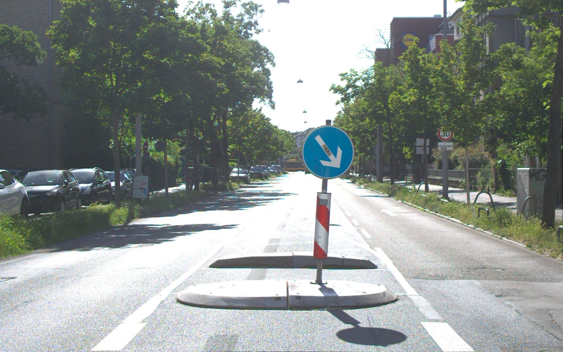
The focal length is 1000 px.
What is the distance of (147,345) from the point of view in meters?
8.81

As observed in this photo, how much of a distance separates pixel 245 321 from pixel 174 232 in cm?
1477

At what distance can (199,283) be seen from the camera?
1313 cm

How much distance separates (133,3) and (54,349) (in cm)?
2548

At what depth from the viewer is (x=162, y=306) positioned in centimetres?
1101

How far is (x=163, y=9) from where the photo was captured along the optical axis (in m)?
34.0

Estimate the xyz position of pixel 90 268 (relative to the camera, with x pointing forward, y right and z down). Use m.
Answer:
(15.56, -2.94, 1.48)

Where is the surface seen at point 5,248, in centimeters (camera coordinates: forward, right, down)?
(1895, -518, 143)

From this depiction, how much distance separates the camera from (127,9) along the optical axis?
30.9 m

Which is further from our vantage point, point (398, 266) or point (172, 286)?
point (398, 266)

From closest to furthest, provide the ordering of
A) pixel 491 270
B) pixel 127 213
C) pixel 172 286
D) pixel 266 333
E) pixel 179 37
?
pixel 266 333 < pixel 172 286 < pixel 491 270 < pixel 127 213 < pixel 179 37

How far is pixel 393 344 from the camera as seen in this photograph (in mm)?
8583

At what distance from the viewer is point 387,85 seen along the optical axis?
64.3 m

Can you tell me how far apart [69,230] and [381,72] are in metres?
44.0

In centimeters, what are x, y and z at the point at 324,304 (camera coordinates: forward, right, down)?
(1068, 47, 140)

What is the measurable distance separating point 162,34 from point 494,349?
24.7 metres

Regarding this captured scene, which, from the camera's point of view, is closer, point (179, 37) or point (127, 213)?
point (127, 213)

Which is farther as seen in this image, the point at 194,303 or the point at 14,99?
the point at 14,99

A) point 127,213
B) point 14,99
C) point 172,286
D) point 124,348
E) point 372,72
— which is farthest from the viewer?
point 372,72

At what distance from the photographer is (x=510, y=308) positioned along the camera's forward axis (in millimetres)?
10973

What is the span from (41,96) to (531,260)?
142 ft

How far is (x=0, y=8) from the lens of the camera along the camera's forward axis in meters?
67.5

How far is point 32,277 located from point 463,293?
20.0 feet
